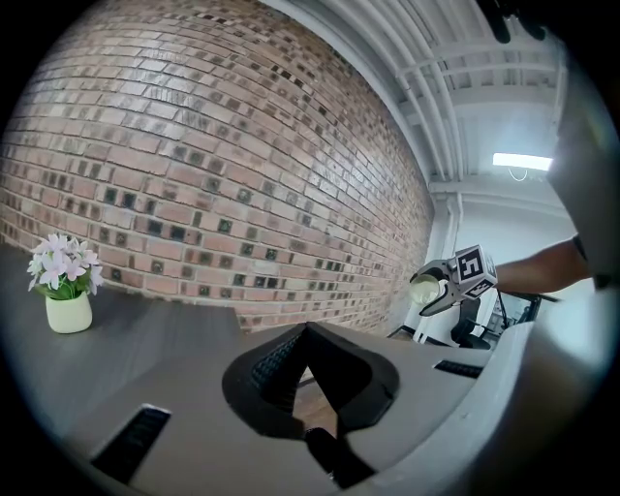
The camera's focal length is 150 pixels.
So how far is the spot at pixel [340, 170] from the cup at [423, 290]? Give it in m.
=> 0.650 m
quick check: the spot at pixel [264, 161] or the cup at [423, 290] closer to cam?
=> the cup at [423, 290]
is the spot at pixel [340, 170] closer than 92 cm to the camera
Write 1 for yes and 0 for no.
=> 1
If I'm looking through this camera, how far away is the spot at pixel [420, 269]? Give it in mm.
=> 332 mm
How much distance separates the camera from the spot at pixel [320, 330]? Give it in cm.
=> 9.3 cm
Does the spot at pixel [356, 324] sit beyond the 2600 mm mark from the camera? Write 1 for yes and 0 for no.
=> 0
